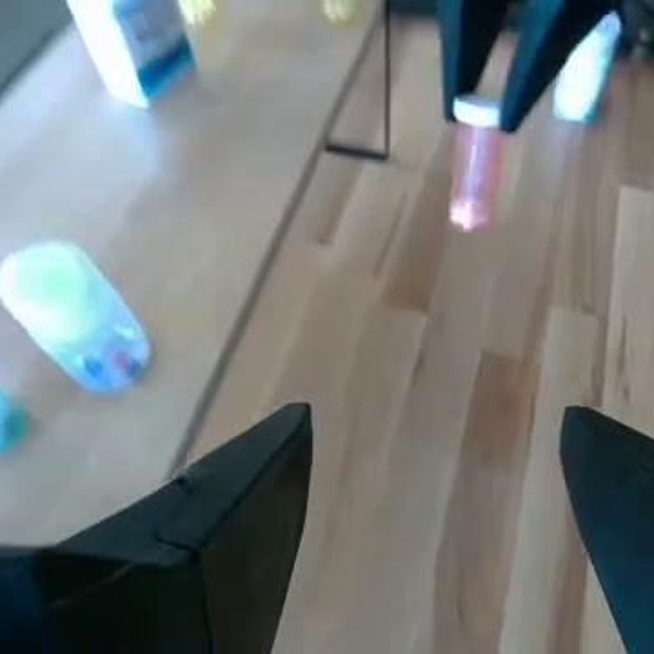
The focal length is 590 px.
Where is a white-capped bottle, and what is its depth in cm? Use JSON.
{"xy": [57, 293], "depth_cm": 20.2}
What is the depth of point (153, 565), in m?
0.050
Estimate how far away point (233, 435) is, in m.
0.396
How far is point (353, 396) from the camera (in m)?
0.410
